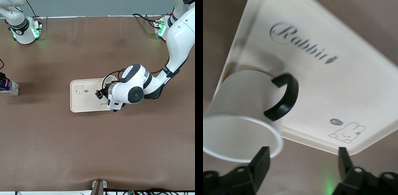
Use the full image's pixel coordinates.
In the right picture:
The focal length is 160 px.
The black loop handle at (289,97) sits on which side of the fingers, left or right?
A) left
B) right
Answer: A
